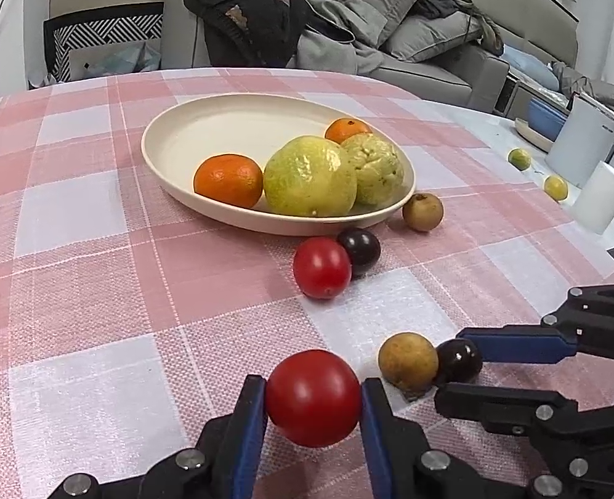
**Which of the plate @ <200, 132> and the checked tablecloth @ <77, 273> is the camera farther from?
a) the checked tablecloth
b) the plate**
b) the plate

**Estimate the distance between the camera and the red tomato @ <314, 398>.
a) 30 mm
b) 55 mm
c) 16 mm
d) 104 mm**
d) 104 mm

**Distance, the red tomato @ <314, 398> to the checked tablecloth @ <77, 273>?
a) 143 mm
b) 65 mm
c) 313 mm**
a) 143 mm

**What distance is the surface at <93, 182> from the camera at?
a) 157 mm
b) 233 mm**
b) 233 mm

**For the surface at <507, 275> and the surface at <96, 415>, which is farther from the camera?
a) the surface at <96, 415>
b) the surface at <507, 275>**
b) the surface at <507, 275>

**distance from camera to the surface at <247, 359>?
a) 477 mm
b) 834 mm
c) 157 mm
d) 273 mm**
c) 157 mm

**Give the depth of the surface at <117, 298> relative to the camera.
a) 562 mm
b) 305 mm
c) 1036 mm
d) 165 mm**
d) 165 mm

